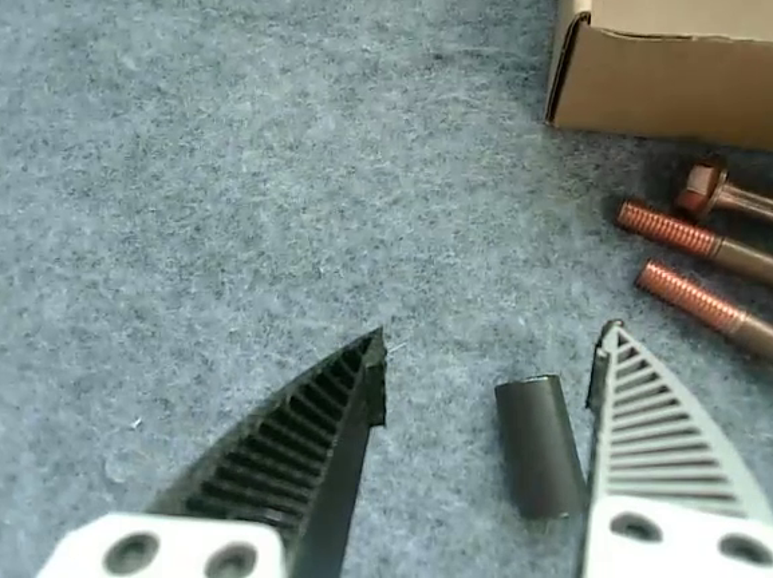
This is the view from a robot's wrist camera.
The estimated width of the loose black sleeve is 18 mm.
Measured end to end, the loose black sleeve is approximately 34 mm.
